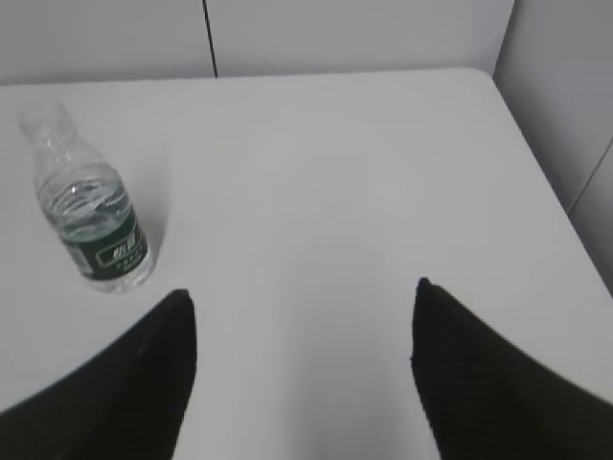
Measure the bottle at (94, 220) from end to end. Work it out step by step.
Real size ≈ 17.0 cm
Opposite edges: (37, 106), (129, 289)
Size in the image = √((129 - 37)² + (289 - 106)²) = 205 px
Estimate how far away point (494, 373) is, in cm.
7.9
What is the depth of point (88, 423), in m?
0.065
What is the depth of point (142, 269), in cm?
41.9
